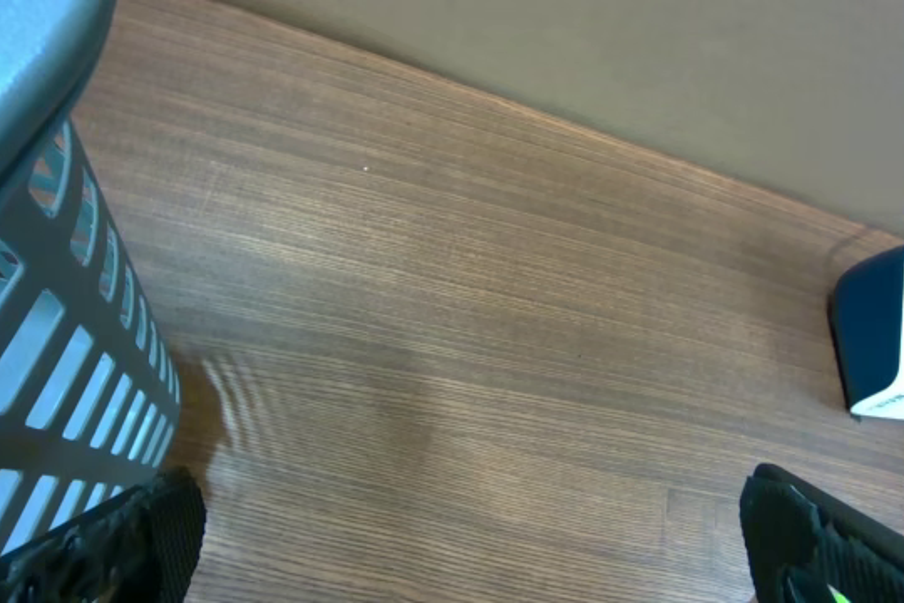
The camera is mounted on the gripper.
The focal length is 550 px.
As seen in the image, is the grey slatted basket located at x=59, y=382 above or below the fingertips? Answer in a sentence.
In the image, the grey slatted basket located at x=59, y=382 is above the fingertips.
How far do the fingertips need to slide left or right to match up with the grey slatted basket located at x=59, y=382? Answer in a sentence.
In the left-right direction, the grey slatted basket is displaced from the claw by 0.110 m left.
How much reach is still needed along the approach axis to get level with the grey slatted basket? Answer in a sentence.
Along the gripper's pointing direction, the grey slatted basket lies ahead of the fingertips by 0.048 m.
